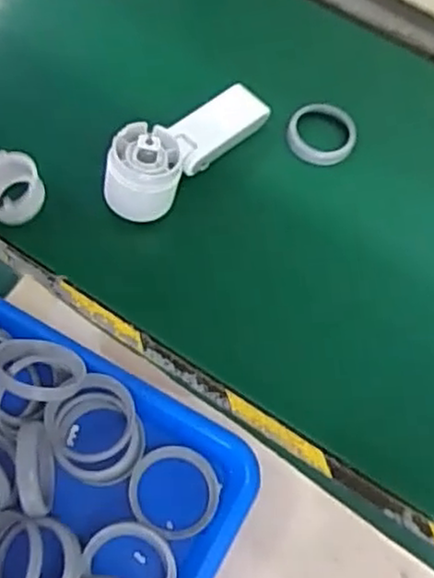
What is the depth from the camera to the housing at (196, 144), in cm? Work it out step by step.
Edges: (107, 206), (241, 83)
True span across the line of sight ~ 14.9 cm
Span in the image = sqrt((241 - 107)**2 + (206 - 83)**2) = 182 px
Focal length ~ 720 px
Distance from the camera = focal length * true span / span in the image = 720 * 14.9 / 182 = 58.9 cm
